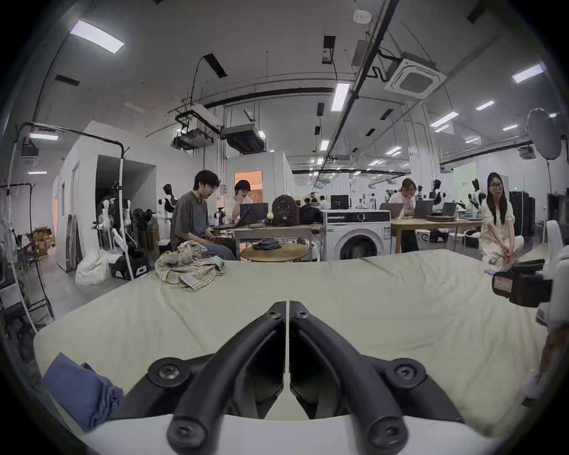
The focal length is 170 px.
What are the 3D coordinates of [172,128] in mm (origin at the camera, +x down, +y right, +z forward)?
(-3412, -3874, 4270)

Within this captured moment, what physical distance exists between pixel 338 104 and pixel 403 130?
4.464m

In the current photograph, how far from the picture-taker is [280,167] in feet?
19.850

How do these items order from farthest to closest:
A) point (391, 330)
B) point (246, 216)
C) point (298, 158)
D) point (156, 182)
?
point (298, 158)
point (156, 182)
point (246, 216)
point (391, 330)

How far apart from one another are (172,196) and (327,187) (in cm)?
655.5

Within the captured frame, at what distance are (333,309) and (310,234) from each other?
3.313 ft

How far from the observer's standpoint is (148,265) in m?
2.085

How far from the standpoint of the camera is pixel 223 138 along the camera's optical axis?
16.507 ft

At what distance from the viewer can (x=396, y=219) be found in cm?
150.7

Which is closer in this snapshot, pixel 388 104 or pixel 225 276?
pixel 225 276

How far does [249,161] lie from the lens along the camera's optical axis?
601.7 cm

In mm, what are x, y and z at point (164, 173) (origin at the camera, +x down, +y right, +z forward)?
(-1608, -3549, 3957)

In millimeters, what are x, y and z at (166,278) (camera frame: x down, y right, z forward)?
(226, -532, 616)

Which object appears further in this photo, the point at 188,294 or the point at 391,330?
the point at 188,294

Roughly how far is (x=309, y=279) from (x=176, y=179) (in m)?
5.435

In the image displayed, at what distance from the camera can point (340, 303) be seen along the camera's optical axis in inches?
19.32

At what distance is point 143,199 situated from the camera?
3.741 m

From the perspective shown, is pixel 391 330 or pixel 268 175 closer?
pixel 391 330

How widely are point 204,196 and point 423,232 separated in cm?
335.6

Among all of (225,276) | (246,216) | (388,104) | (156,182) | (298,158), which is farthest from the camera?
(298,158)

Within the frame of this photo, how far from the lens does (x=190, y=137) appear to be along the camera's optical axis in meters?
4.338

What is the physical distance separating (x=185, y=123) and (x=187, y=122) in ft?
0.247

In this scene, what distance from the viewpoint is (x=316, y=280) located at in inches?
26.67
